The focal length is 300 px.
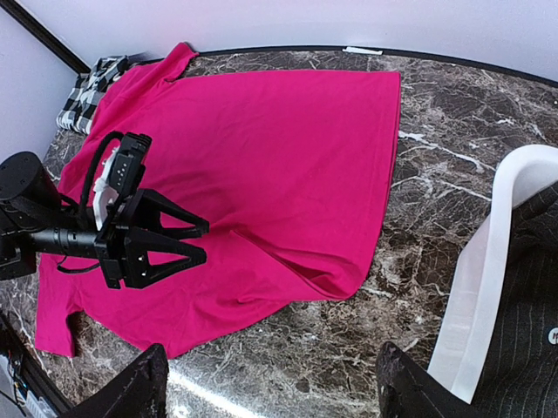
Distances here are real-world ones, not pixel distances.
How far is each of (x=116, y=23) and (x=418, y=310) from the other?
76.9cm

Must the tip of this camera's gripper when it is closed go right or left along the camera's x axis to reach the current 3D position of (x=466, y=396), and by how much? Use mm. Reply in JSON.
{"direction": "right", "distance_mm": 94}

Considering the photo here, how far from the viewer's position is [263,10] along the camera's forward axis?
42.3 centimetres

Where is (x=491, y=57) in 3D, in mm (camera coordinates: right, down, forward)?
(342, -236, 335)

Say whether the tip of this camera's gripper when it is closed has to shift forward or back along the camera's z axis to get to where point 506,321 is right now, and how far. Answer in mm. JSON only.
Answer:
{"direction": "forward", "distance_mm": 71}

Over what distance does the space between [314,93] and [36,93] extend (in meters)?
0.781

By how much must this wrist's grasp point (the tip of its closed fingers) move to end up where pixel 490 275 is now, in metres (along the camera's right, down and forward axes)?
(0.108, -0.019, 0.024)

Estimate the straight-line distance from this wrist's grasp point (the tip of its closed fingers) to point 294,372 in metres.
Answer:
0.233

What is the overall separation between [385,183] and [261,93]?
23.6cm

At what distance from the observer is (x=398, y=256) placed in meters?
0.297

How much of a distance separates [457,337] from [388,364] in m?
0.143

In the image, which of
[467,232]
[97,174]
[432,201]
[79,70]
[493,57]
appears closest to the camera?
[467,232]

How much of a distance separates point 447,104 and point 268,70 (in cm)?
28.2

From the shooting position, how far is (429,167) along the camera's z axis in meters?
0.315

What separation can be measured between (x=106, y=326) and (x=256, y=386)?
0.255 m

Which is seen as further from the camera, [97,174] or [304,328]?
[97,174]

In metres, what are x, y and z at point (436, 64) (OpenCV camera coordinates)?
(0.242, -0.214, 0.357)

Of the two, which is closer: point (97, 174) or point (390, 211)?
point (390, 211)

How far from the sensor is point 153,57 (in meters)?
0.625

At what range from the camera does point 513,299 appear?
17.0 cm

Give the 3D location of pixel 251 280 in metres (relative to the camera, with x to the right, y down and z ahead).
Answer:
(-0.023, 0.083, 0.340)

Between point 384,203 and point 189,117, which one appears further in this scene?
point 189,117

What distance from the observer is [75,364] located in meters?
0.389

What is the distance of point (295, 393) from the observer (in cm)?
28.0

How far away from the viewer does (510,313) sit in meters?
0.166

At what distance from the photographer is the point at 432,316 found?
0.262 metres

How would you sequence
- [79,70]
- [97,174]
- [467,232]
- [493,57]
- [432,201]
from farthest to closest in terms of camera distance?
[79,70]
[97,174]
[493,57]
[432,201]
[467,232]
